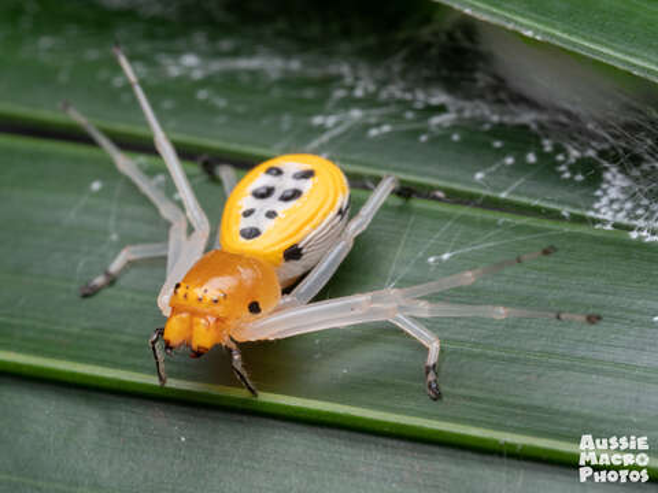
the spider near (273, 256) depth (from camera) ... 33 millimeters.
